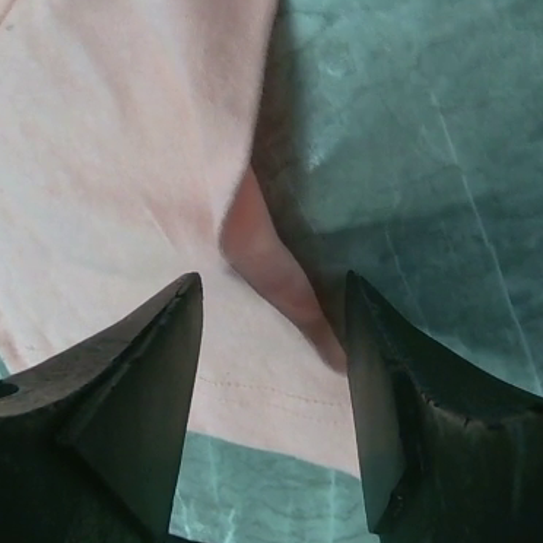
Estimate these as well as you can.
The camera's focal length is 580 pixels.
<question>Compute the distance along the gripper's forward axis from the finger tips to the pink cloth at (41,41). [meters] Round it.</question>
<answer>Approx. 0.07 m</answer>
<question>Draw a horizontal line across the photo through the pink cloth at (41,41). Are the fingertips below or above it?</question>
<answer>Below</answer>
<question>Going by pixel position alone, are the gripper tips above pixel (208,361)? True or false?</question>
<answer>True</answer>
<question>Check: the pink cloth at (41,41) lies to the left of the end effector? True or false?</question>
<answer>True</answer>
